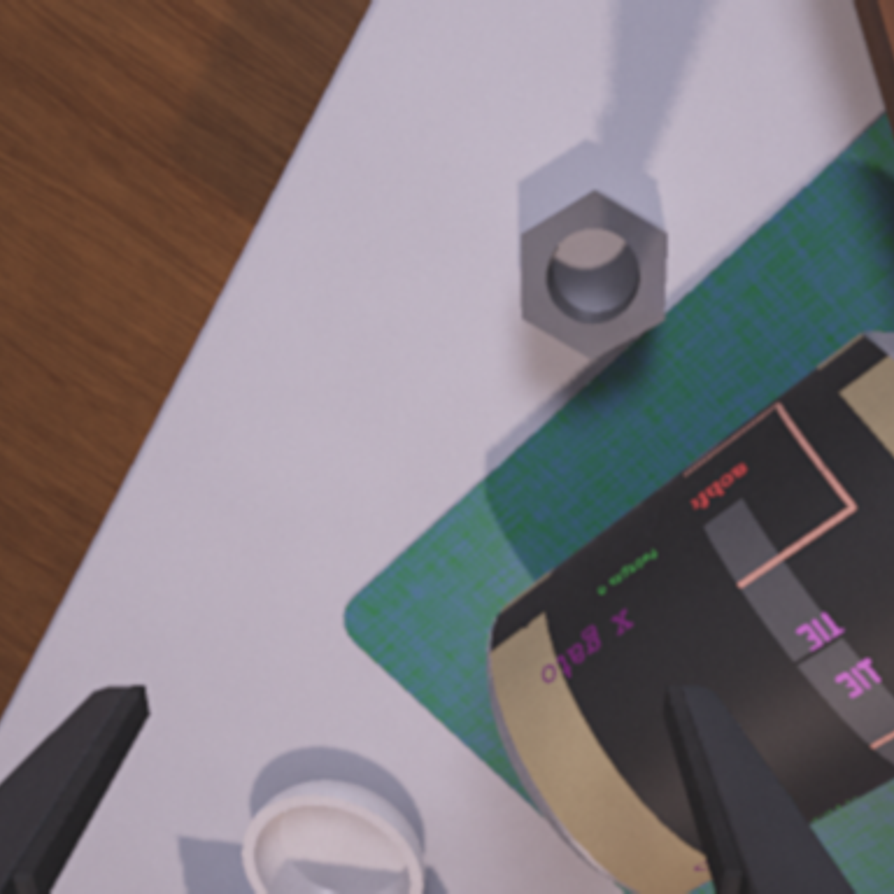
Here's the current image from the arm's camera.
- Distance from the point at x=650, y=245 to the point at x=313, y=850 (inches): 9
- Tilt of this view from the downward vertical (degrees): 23
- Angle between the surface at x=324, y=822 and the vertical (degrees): 90
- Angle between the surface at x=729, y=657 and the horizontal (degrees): 27
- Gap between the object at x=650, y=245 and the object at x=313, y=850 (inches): 6
